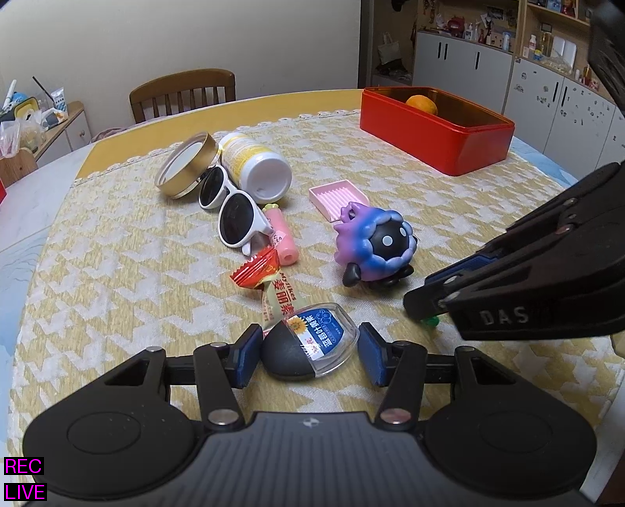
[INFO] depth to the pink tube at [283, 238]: 207 millimeters
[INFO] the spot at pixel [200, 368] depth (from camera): 83 millimeters
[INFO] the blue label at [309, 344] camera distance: 141 millimeters
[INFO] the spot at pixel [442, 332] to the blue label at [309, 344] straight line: 88 millimeters
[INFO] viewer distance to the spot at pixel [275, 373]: 140 millimeters
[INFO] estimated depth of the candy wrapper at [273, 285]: 168 millimeters
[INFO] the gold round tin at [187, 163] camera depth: 245 millimeters
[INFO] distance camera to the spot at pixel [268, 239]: 216 millimeters
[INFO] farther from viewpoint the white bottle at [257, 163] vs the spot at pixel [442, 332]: The white bottle at [257, 163]
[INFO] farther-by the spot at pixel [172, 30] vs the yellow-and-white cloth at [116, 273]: 595 millimeters
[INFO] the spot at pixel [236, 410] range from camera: 61 millimeters
